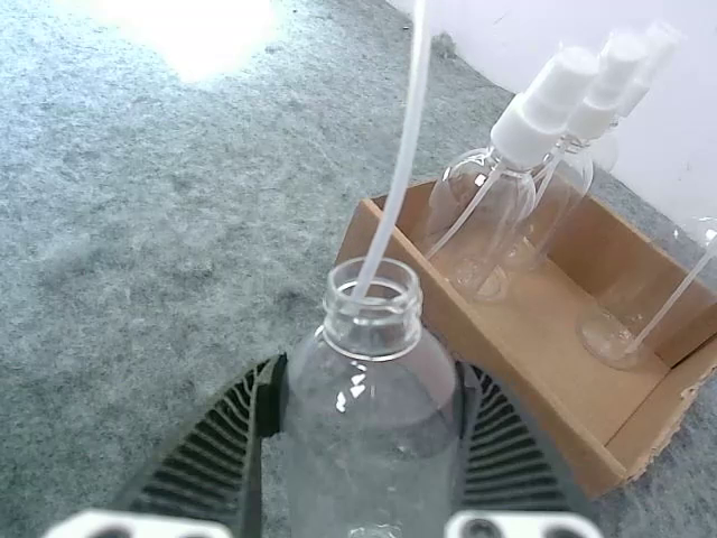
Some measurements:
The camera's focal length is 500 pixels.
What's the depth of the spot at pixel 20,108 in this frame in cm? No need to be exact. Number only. 29
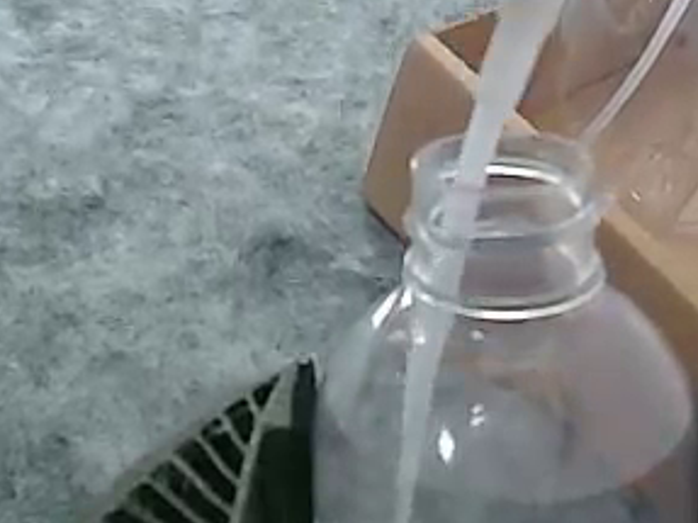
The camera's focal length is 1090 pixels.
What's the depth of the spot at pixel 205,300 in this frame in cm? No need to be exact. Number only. 25
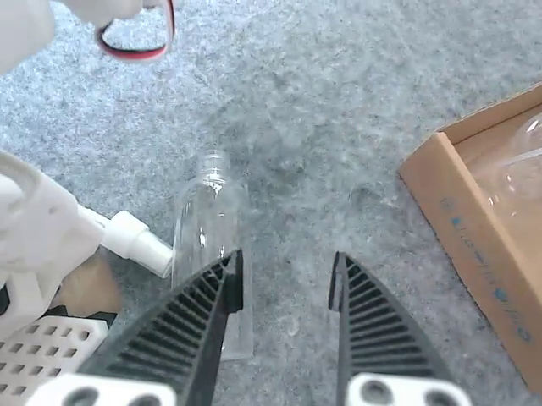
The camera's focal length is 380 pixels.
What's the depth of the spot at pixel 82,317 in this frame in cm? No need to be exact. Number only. 21
